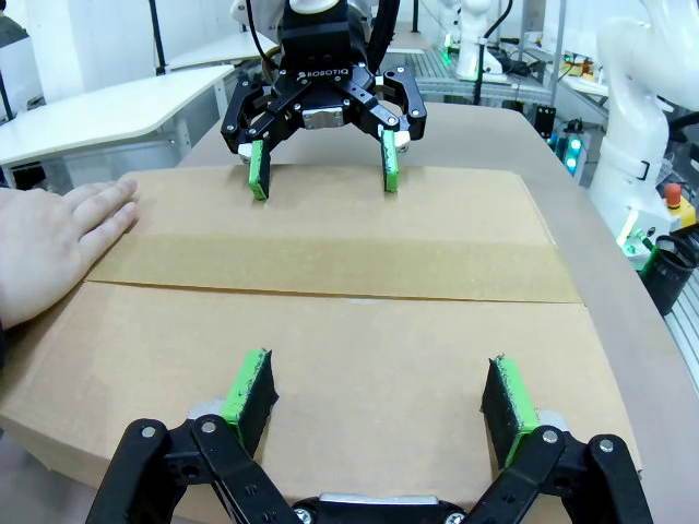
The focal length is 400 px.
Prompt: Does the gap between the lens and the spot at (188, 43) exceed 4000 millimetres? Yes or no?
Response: No.

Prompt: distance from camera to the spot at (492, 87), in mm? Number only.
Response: 1382

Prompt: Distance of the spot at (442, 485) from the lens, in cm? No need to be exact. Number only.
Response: 12

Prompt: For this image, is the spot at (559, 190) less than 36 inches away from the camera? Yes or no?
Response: Yes.

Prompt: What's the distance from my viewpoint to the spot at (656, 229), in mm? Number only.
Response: 553

